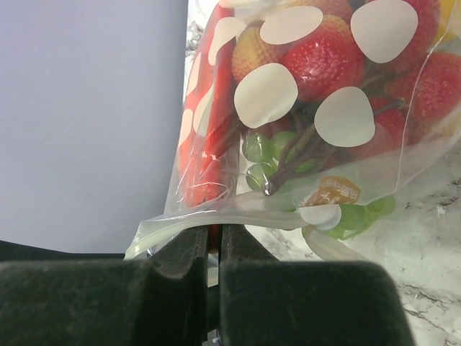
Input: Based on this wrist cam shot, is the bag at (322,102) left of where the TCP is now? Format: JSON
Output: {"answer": false}
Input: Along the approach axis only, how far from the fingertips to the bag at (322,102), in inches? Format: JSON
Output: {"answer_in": 1.7}
